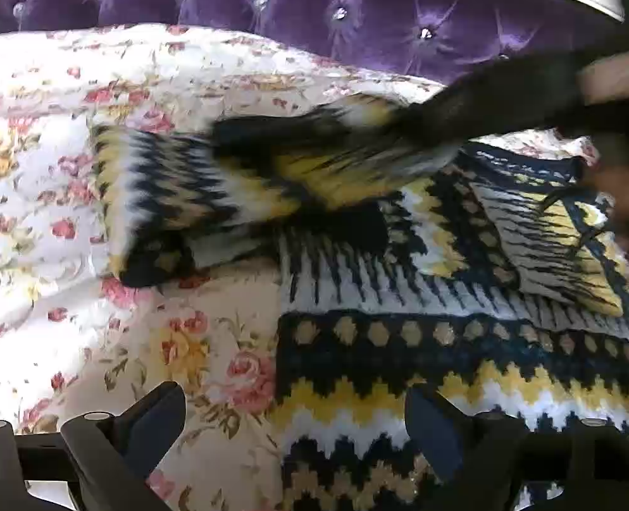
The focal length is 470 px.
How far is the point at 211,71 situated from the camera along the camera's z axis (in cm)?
38.1

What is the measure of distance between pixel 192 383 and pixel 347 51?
0.440 m

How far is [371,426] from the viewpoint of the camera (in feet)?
0.542

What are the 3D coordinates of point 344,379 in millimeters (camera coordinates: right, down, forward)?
(12, 47, 177)

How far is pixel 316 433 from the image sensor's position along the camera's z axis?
159mm

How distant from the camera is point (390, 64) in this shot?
0.497 meters

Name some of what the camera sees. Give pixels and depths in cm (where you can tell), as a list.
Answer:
- sweater (459, 369): 19.0 cm
- folded-over sleeve (187, 204)

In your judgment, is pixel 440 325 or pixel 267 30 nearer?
pixel 440 325

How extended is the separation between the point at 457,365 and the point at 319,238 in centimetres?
9.0

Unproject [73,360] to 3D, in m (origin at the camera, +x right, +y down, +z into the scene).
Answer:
(-0.095, 0.040, 0.164)

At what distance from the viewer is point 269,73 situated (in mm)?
405

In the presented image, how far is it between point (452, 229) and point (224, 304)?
0.464 feet

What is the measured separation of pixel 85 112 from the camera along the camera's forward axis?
0.283 m

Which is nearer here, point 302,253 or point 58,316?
point 58,316

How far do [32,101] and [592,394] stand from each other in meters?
0.419

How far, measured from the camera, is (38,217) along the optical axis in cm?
22.0

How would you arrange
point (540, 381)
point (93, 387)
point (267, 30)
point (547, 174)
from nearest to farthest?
point (93, 387), point (540, 381), point (547, 174), point (267, 30)

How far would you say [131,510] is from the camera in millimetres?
62
